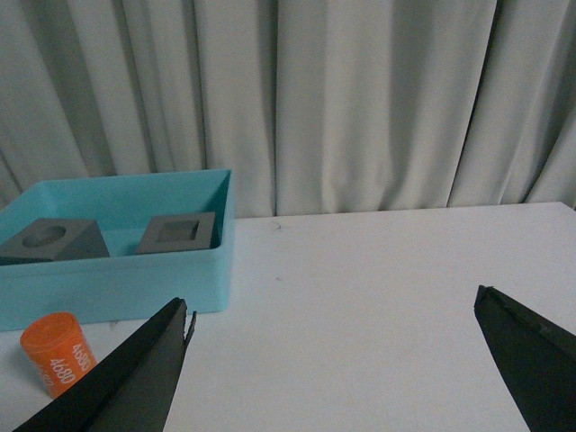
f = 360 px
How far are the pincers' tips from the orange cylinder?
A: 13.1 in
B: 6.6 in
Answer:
A: 13.1 in
